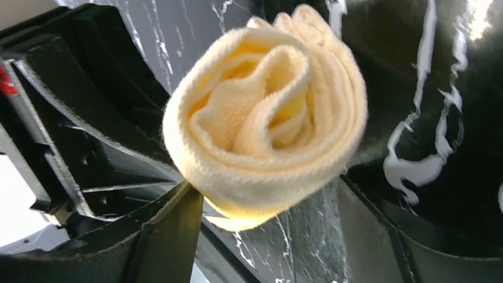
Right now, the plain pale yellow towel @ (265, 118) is 58 mm from the gripper tips.
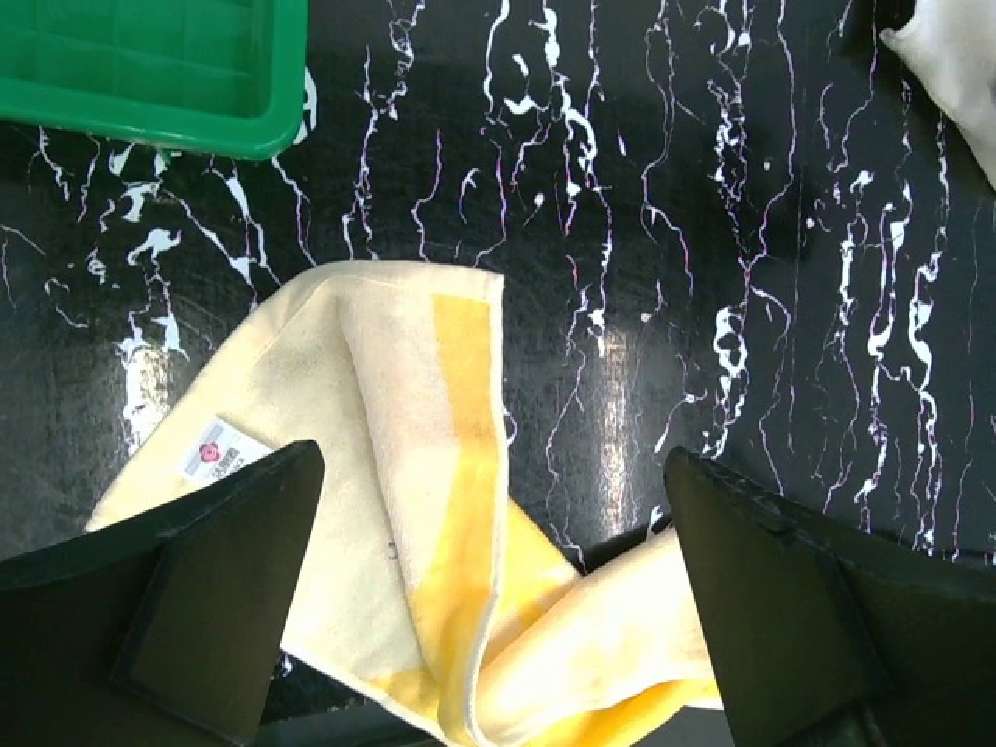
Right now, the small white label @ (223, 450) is 170 mm from the gripper tips.
